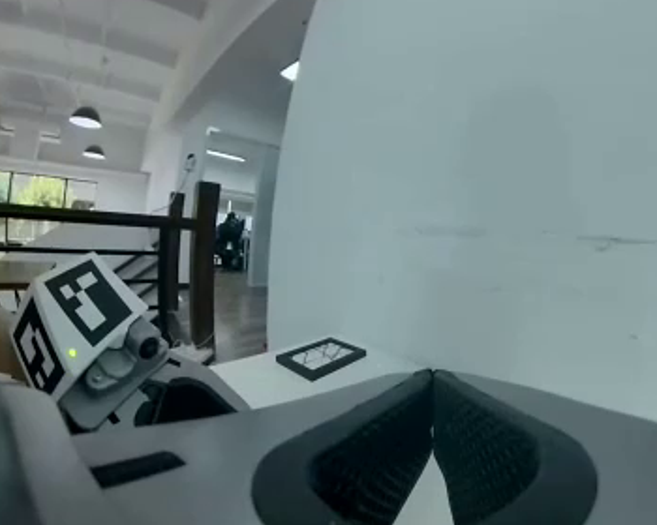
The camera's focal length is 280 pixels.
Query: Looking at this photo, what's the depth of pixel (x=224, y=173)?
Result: 15.5 feet
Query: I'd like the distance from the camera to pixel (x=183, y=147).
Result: 13.7 feet
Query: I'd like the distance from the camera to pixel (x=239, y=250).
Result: 17.8 feet
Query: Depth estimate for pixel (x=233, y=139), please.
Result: 13.9 feet
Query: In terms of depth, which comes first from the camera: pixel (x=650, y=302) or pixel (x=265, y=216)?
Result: pixel (x=650, y=302)
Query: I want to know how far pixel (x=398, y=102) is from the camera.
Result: 2.0 feet
